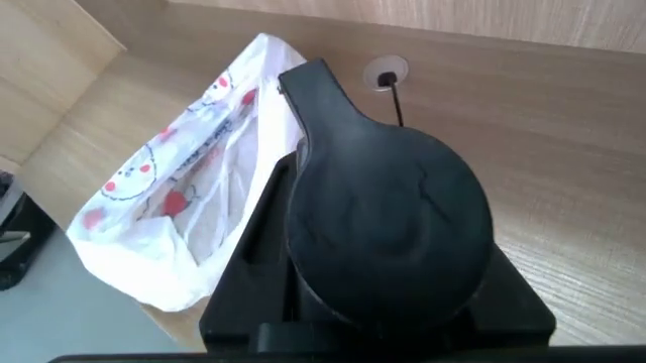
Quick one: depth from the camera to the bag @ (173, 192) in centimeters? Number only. 43.8
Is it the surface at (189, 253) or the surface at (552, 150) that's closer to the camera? surface at (552, 150)
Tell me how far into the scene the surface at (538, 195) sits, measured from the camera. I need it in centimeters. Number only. 29.8
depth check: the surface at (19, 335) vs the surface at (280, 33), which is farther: surface at (19, 335)
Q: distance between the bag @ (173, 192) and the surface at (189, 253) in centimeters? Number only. 9.8
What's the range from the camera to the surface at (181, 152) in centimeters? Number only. 42.6
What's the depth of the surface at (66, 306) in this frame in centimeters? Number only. 142.3
